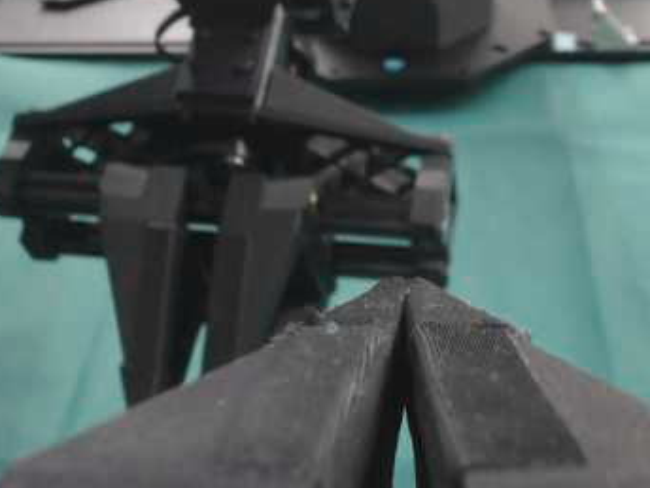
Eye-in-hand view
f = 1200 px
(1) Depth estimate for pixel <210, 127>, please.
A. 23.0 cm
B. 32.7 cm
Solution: B
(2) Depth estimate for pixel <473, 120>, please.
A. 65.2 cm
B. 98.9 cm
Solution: A
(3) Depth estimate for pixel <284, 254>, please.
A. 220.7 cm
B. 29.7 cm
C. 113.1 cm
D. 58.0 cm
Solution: B
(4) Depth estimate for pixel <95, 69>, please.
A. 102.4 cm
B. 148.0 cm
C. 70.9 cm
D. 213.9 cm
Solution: C
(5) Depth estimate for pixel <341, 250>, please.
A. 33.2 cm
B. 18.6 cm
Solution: A
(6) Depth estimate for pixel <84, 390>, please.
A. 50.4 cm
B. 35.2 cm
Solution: A
